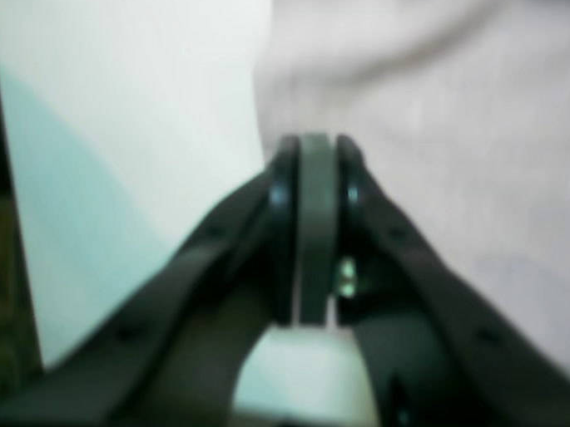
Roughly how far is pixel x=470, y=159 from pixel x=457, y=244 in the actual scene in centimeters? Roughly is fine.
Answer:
3 cm
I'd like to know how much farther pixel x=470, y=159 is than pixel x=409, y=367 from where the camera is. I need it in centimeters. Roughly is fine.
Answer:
9 cm
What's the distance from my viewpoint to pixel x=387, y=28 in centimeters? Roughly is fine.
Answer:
18 cm
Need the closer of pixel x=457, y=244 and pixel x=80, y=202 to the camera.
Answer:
pixel x=457, y=244
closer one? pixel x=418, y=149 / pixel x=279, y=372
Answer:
pixel x=418, y=149
